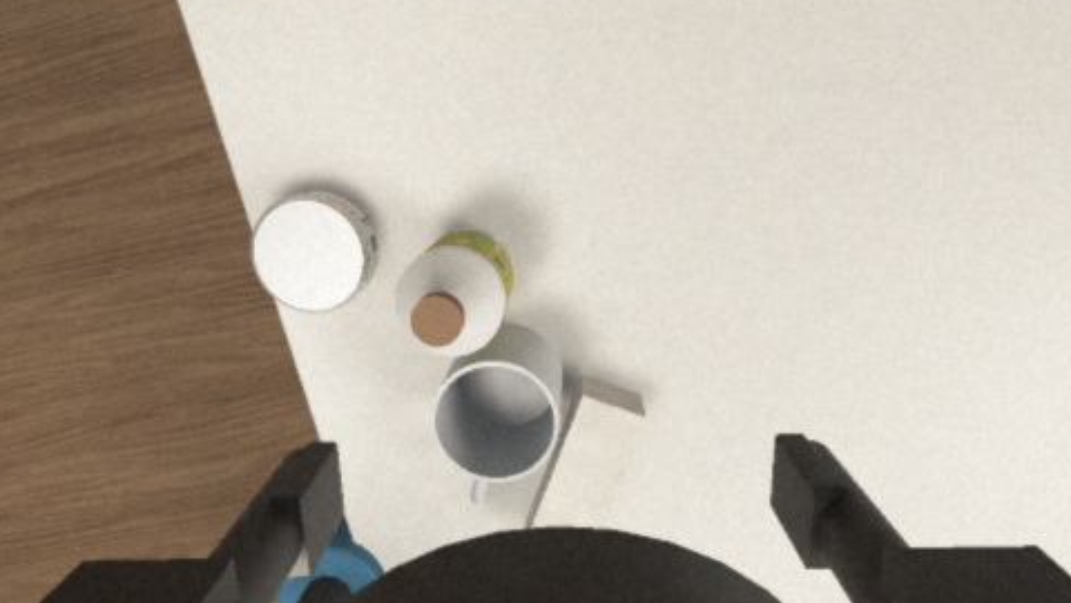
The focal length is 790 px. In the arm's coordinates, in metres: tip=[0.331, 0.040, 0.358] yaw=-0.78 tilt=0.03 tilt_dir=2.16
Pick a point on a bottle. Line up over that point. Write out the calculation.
Bottle: at (456, 293)
Where the gripper would land: (571, 214)
Error right in the picture ≈ -0.068 m
Error up in the picture ≈ -0.029 m
Picture right, in the arm's axes = (cos(yaw), sin(yaw)) = (cos(-0.78), sin(-0.78)) = (0.711, -0.703)
Picture up, in the arm's axes = (-sin(yaw), cos(yaw)) = (0.703, 0.711)
Move = error right × picture right + error up × picture up = -0.068 × (0.711, -0.703) + (-0.029) × (0.703, 0.711) = (-0.069, 0.027) m
New position = tip + move = (0.331, 0.040) + (-0.069, 0.027) = (0.262, 0.067) m
Length of the move = √((-0.069)² + 0.027²) = 0.074 m
Lined up before the move (within 0.02 m)? 0.074 ≥ 0.02, so no
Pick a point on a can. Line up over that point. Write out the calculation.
Can: at (313, 251)
Where the gripper would land: (571, 214)
Error right in the picture ≈ -0.181 m
Error up in the picture ≈ -0.017 m
Picture right, in the arm's axes = (cos(yaw), sin(yaw)) = (cos(-0.78), sin(-0.78)) = (0.711, -0.703)
Picture up, in the arm's axes = (-sin(yaw), cos(yaw)) = (0.703, 0.711)
Move = error right × picture right + error up × picture up = -0.181 × (0.711, -0.703) + (-0.017) × (0.703, 0.711) = (-0.141, 0.115) m
New position = tip + move = (0.331, 0.040) + (-0.141, 0.115) = (0.190, 0.155) m
Length of the move = √((-0.141)² + 0.115²) = 0.182 m
Lined up before the move (within 0.02 m)? 0.182 ≥ 0.02, so no
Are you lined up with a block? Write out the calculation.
Block: at (587, 456)
Where the gripper would land: (571, 214)
Error right in the picture ≈ 0.009 m
Error up in the picture ≈ -0.168 m
Picture right, in the arm's axes = (cos(yaw), sin(yaw)) = (cos(-0.78), sin(-0.78)) = (0.711, -0.703)
Picture up, in the arm's axes = (-sin(yaw), cos(yaw)) = (0.703, 0.711)
Move = error right × picture right + error up × picture up = 0.009 × (0.711, -0.703) + (-0.168) × (0.703, 0.711) = (-0.112, -0.126) m
New position = tip + move = (0.331, 0.040) + (-0.112, -0.126) = (0.219, -0.086) m
Length of the move = √((-0.112)² + (-0.126)²) = 0.169 m
Lined up (within 0.02 m)? 0.169 ≥ 0.02, so no
